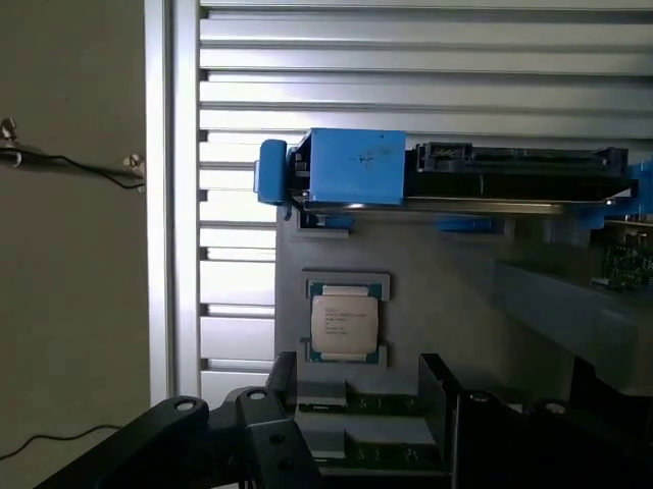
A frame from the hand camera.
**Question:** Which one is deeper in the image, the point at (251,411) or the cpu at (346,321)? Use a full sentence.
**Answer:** Of the cpu at (346,321) and the point at (251,411), the more distant from the viewpoint is the cpu at (346,321).

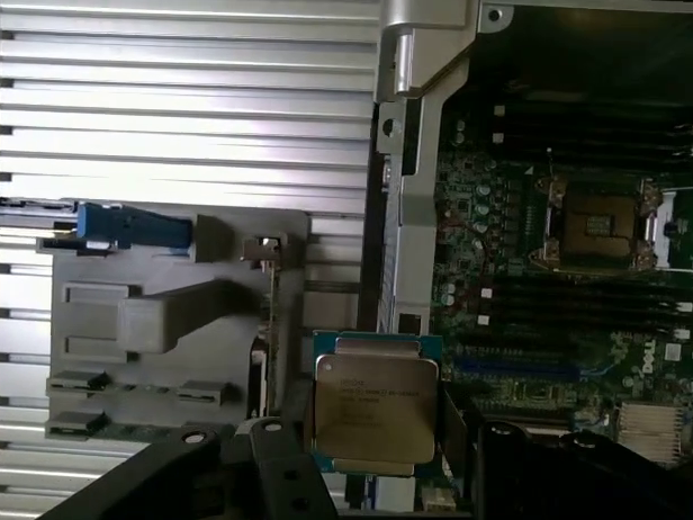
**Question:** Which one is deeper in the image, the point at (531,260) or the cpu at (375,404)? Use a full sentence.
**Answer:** Of the cpu at (375,404) and the point at (531,260), the more distant from the viewpoint is the point at (531,260).

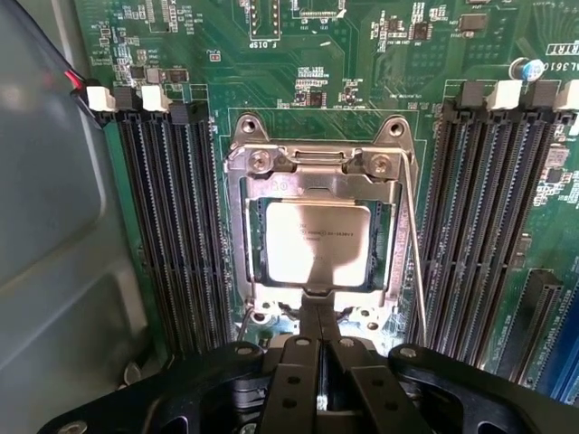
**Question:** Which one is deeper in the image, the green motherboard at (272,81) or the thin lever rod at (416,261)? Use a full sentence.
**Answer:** Of the thin lever rod at (416,261) and the green motherboard at (272,81), the more distant from the viewpoint is the thin lever rod.

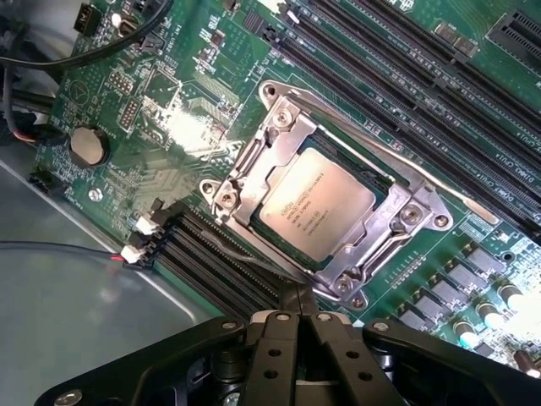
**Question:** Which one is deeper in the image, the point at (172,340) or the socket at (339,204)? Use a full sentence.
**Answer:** Of the socket at (339,204) and the point at (172,340), the more distant from the viewpoint is the socket at (339,204).

